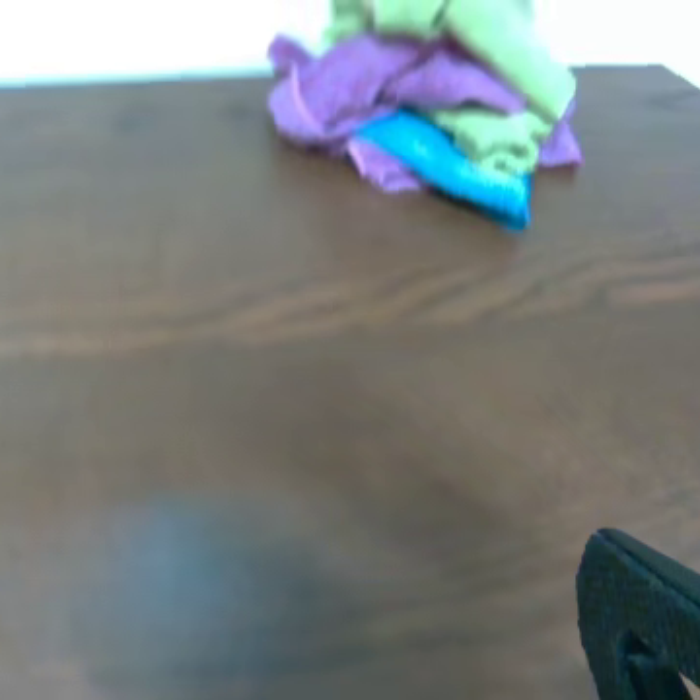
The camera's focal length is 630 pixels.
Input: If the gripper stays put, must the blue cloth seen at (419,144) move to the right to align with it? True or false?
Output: False.
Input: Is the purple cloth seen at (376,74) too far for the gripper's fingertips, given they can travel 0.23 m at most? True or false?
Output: True.
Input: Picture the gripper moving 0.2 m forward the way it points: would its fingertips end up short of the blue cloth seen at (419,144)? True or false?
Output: True.
